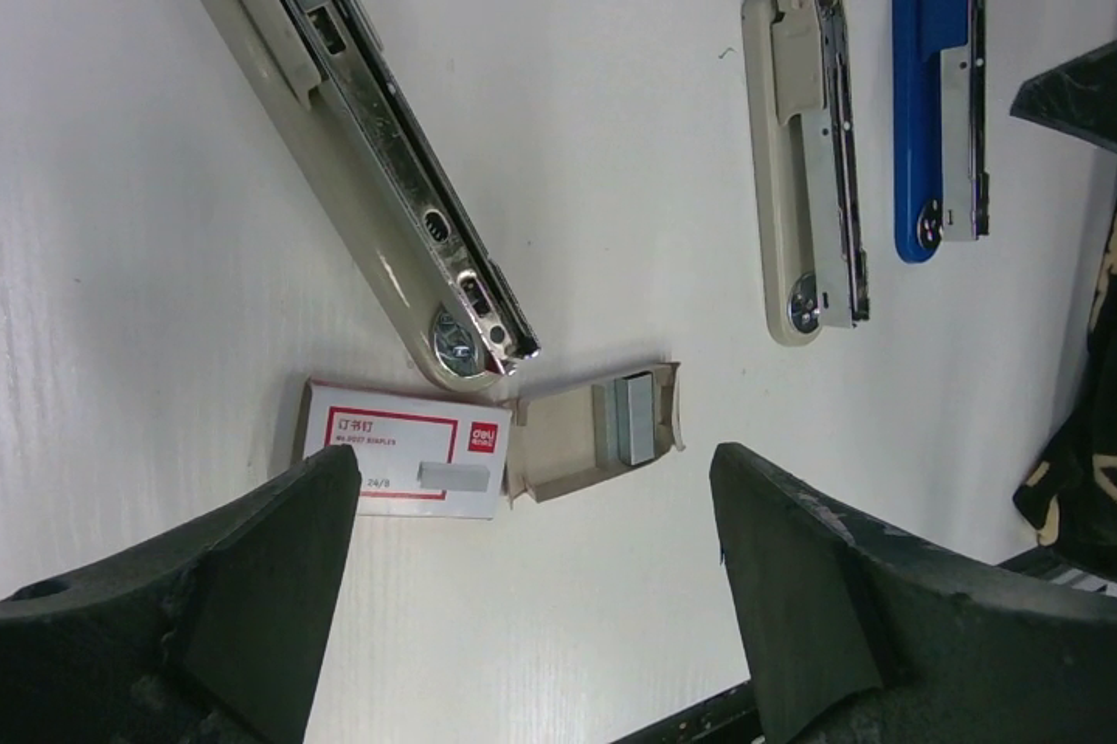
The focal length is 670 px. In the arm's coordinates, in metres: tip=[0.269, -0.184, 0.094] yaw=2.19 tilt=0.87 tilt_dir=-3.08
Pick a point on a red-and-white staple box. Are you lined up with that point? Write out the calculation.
Red-and-white staple box: pixel (407, 450)
Spot straight below the gripper: (411, 399)
Offset right in the picture: about -0.003 m
Offset up in the picture: about -0.016 m
Picture right, in the arm's axes = (cos(yaw), sin(yaw)) = (cos(2.19), sin(2.19)) = (-0.580, 0.814)
Picture up, in the arm's axes = (-sin(yaw), cos(yaw)) = (-0.814, -0.580)
Move = offset right * picture right + offset up * picture up = -0.003 * (-0.580, 0.814) + (-0.016) * (-0.814, -0.580) = (0.015, 0.007) m
New position = tip + move = (0.269, -0.184) + (0.015, 0.007) = (0.284, -0.177) m
Length of the move = sqrt(0.015^2 + 0.007^2) = 0.017 m
Lined up (within 0.02 m)? 0.017 < 0.02, so yes
